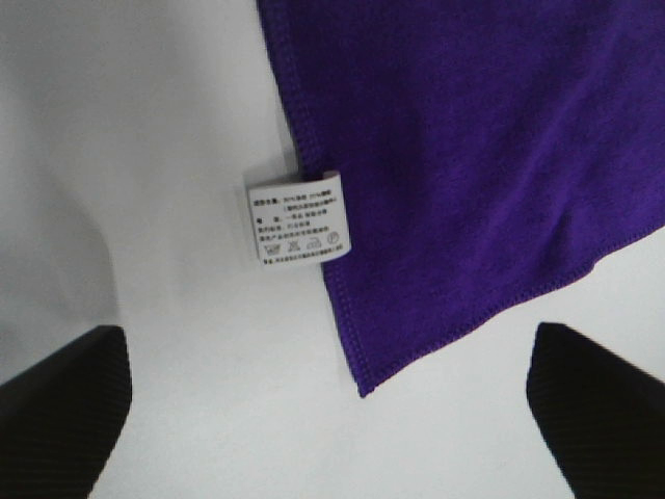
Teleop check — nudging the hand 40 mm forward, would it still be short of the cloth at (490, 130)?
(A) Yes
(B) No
A
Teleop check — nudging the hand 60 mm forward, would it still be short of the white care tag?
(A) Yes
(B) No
B
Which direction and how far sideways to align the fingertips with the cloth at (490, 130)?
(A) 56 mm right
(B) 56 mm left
A
